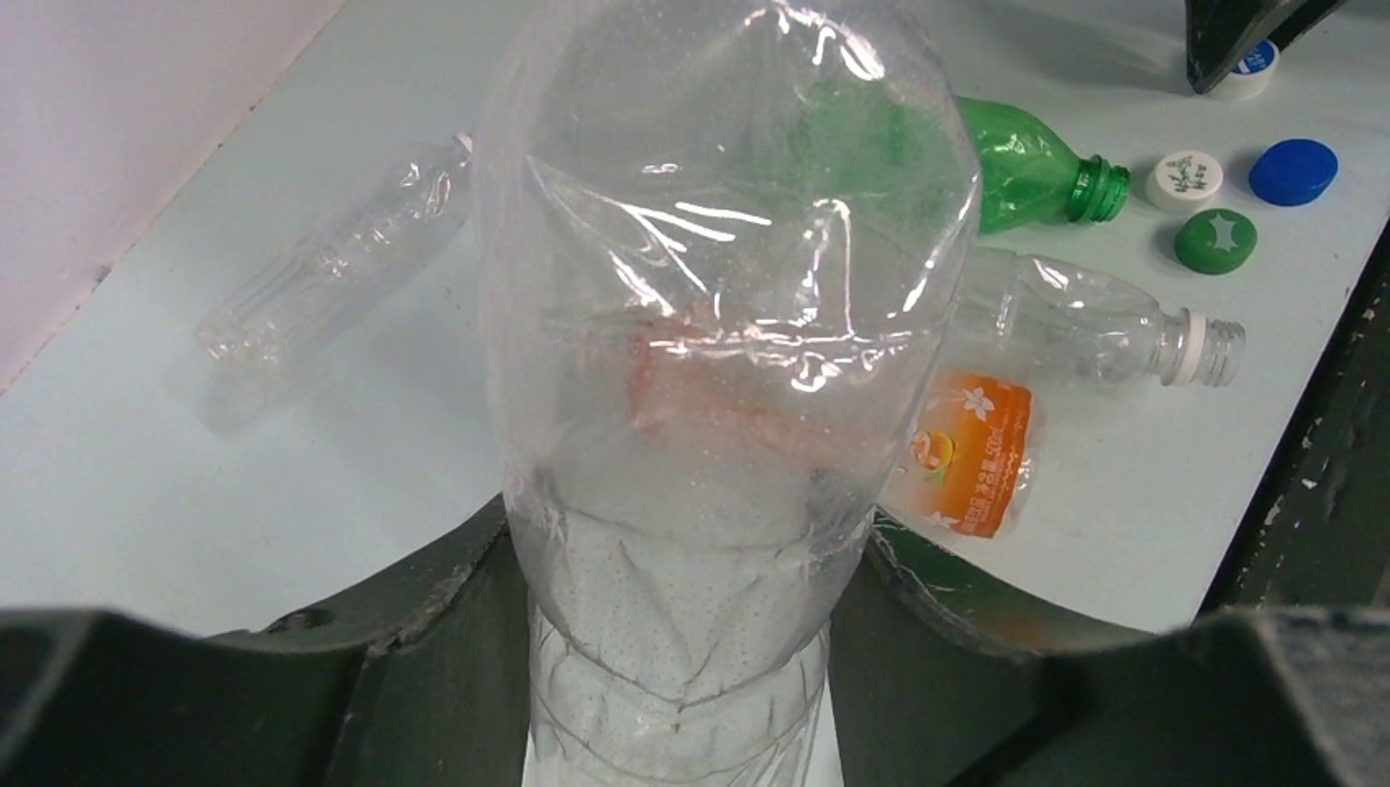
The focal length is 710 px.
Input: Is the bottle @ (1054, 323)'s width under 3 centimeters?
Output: No
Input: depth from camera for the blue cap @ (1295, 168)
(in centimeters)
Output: About 32.4 centimeters
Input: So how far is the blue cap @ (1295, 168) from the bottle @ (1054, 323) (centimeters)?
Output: About 15.1 centimeters
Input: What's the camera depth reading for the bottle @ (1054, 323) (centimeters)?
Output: About 29.5 centimeters
